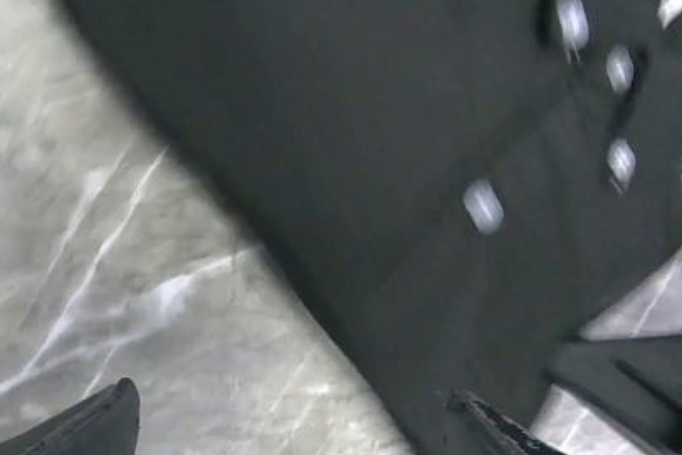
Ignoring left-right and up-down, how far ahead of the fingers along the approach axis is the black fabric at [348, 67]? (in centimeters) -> 11.6 centimeters
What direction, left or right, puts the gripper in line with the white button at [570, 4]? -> right
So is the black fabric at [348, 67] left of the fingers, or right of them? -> right
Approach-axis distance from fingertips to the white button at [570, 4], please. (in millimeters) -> 169 millimeters
